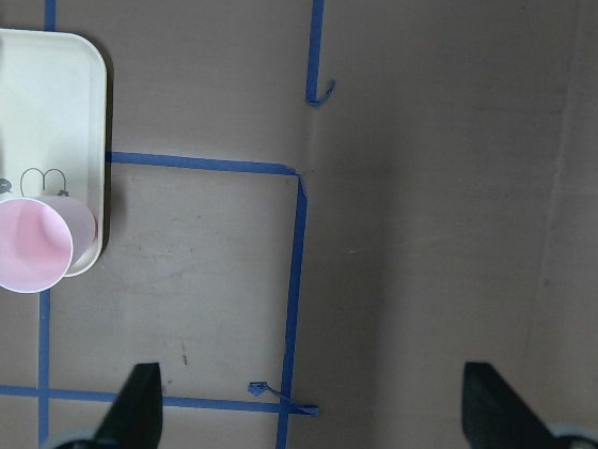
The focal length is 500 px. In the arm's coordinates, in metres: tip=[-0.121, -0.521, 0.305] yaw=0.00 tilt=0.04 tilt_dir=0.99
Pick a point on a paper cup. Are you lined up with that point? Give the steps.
Paper cup: pixel (30, 240)
Going straight down, the gripper lands at: (287, 227)
Error right in the picture ≈ -0.232 m
Error up in the picture ≈ -0.001 m
Picture right, in the arm's axes = (cos(yaw), sin(yaw)) = (cos(0.00), sin(0.00)) = (1.000, 0.000)
Picture up, in the arm's axes = (-sin(yaw), cos(yaw)) = (0.000, 1.000)
Move = error right · picture right + error up · picture up = -0.232 · (1.000, 0.000) + (-0.001) · (0.000, 1.000) = (-0.232, -0.001) m
New position = tip + move = (-0.121, -0.521) + (-0.232, -0.001) = (-0.353, -0.522) m
Distance to move = √((-0.232)² + (-0.001)²) = 0.232 m
Lined up (within 0.02 m)? 0.232 ≥ 0.02, so no
